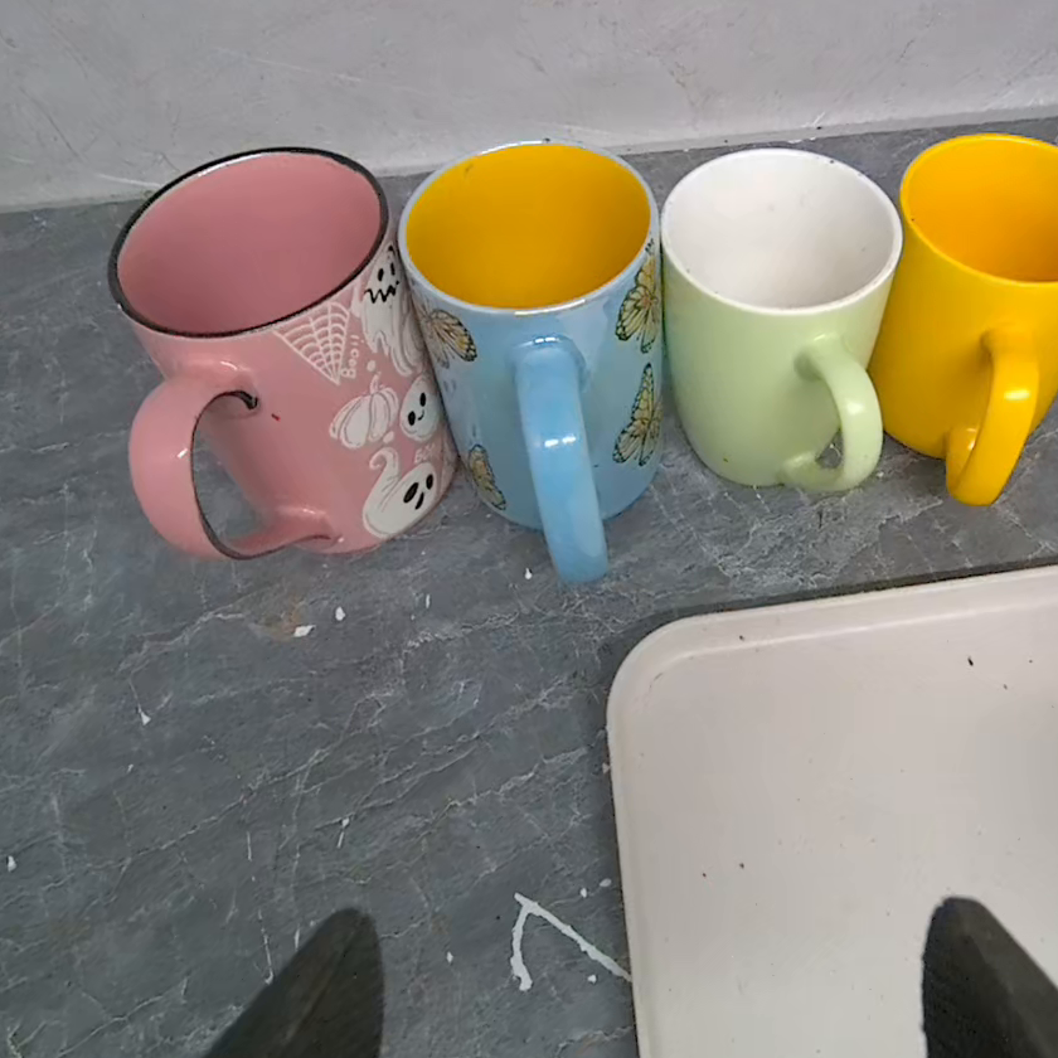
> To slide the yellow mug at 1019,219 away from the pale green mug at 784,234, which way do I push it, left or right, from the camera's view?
right
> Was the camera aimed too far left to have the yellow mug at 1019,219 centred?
yes
